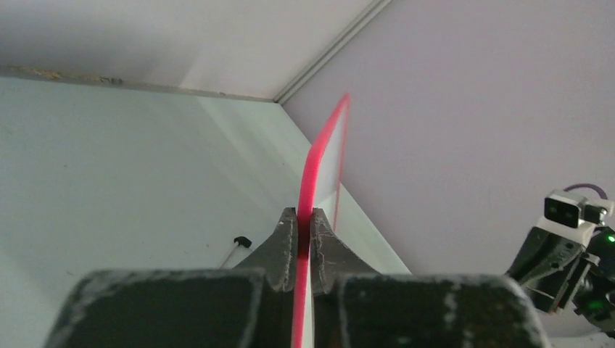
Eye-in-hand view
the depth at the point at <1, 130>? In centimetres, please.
27.1
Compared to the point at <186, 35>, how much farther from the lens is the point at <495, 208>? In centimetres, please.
37.6
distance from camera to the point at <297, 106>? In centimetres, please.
94.4
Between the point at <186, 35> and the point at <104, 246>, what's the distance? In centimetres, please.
31.7
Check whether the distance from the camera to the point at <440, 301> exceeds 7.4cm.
no
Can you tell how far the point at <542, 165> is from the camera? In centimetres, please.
77.1
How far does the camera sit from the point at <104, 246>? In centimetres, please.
27.6
